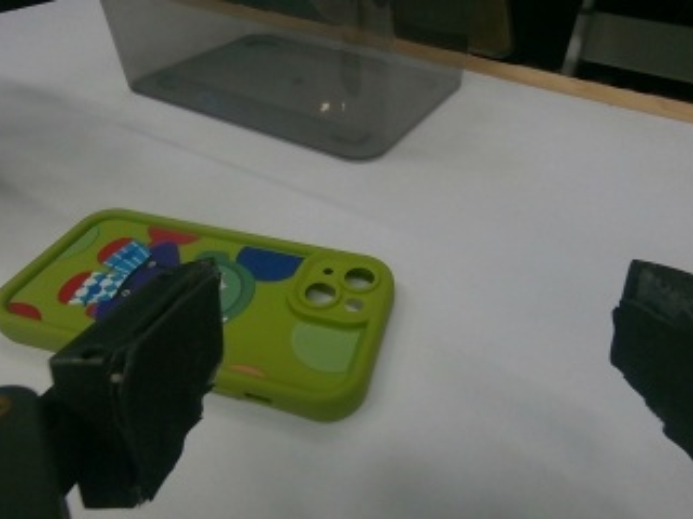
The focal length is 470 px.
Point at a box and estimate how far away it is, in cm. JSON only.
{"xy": [328, 72], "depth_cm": 26.1}
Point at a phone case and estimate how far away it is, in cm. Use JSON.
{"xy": [304, 293], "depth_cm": 19.2}
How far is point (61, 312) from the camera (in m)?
0.182
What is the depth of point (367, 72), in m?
0.254
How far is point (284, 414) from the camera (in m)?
0.165
